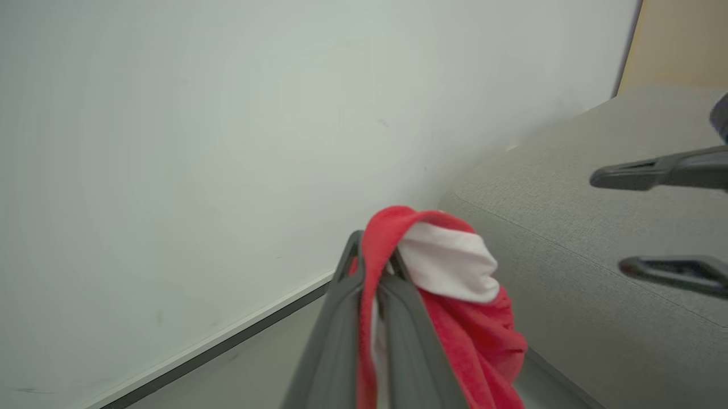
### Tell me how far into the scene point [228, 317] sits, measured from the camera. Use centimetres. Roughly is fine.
Roughly 70 cm.

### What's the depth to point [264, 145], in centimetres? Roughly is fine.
Somewhere near 57 cm.

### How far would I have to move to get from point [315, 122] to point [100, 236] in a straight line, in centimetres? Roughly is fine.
Just about 46 cm.

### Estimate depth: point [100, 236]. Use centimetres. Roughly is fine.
48 cm, roughly.

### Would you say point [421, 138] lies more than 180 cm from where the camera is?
Nope

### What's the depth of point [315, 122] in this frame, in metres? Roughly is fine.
0.61 m from the camera.

